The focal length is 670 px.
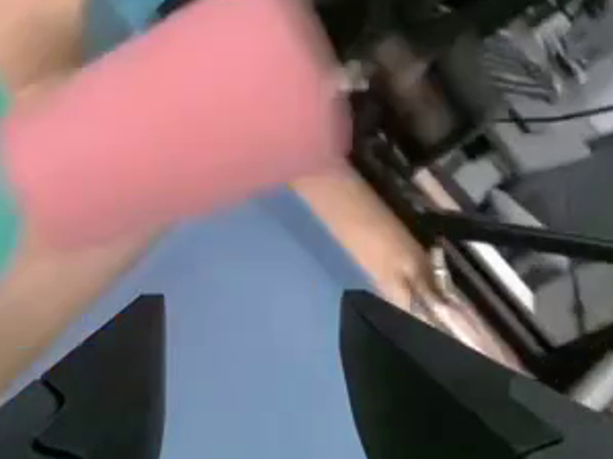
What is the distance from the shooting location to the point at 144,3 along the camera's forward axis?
1.651 feet

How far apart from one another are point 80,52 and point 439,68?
1.082 feet

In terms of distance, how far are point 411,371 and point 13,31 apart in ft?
1.44

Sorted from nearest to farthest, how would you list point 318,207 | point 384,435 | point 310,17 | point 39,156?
point 384,435 → point 39,156 → point 310,17 → point 318,207

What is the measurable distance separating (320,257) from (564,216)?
147.4cm

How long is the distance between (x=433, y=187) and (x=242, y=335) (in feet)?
1.43

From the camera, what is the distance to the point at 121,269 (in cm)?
40.6

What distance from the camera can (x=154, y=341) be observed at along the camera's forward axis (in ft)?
0.29

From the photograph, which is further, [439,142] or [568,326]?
[568,326]

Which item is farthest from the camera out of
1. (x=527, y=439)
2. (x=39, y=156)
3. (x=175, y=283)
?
(x=175, y=283)

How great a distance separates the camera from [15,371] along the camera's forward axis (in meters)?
0.31

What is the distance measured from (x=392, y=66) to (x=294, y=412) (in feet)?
0.92

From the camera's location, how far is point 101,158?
0.21 meters

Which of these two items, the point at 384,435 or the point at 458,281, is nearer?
the point at 384,435

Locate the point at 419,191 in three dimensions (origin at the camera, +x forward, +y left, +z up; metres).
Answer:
(0.793, -0.124, 0.044)

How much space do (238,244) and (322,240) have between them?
84 mm

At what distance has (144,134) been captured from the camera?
20.4cm

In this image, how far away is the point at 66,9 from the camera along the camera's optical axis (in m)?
0.49

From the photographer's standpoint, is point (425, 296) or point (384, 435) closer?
point (384, 435)

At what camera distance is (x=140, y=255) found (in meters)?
0.43

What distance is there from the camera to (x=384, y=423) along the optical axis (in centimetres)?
9.2

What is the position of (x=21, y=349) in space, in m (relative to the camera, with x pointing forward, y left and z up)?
(0.322, 0.145, -0.062)

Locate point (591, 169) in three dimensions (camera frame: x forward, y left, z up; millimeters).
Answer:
(1955, -757, 168)
